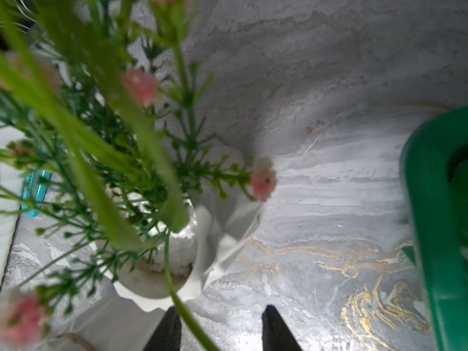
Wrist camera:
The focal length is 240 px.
side offset the bright-green plastic tray near column 453, row 326 = right: 8.5 cm
